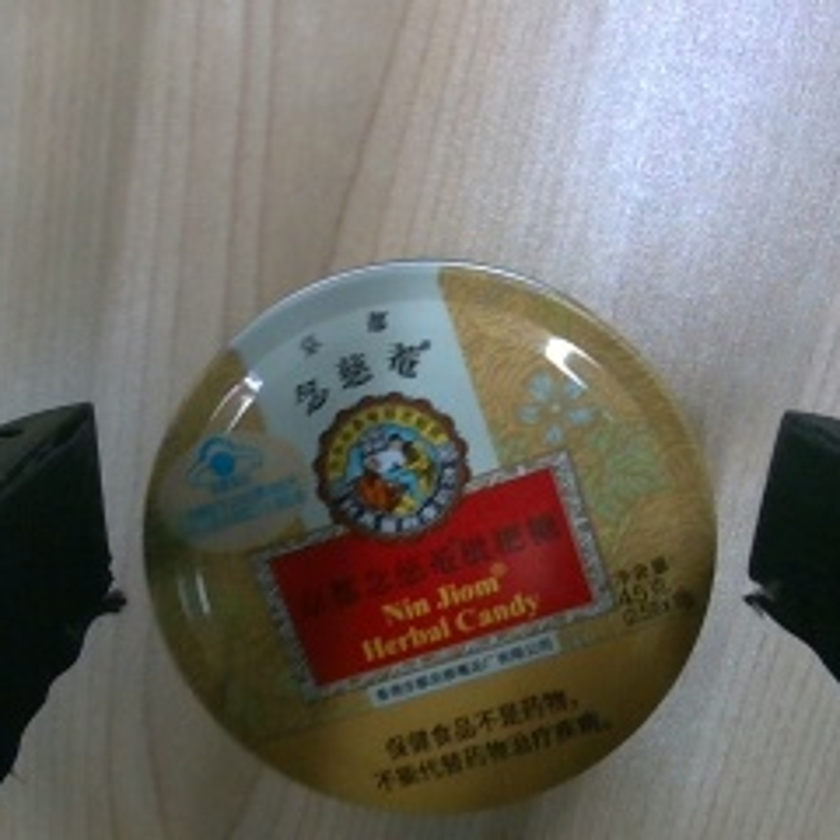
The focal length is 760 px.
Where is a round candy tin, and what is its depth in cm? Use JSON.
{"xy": [428, 526], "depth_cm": 9.0}
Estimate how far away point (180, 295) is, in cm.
11.0
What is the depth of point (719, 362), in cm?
10.7
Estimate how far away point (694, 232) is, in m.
0.104
